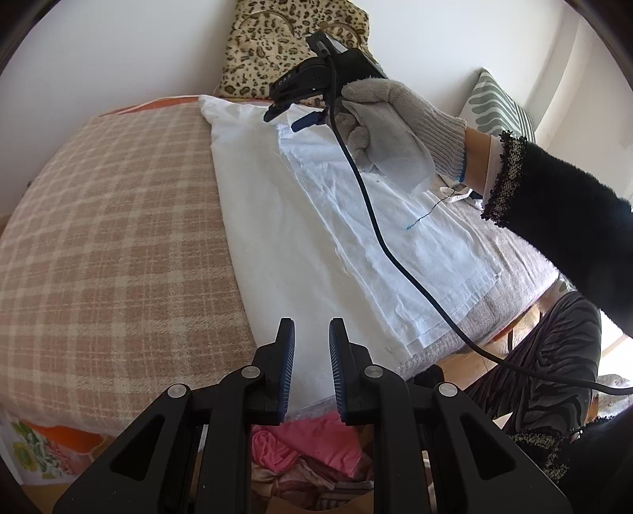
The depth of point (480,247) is 27.0 cm.
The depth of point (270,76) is 43.5 cm.
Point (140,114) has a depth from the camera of 32.5 cm.
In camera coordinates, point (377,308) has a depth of 17.5 cm.
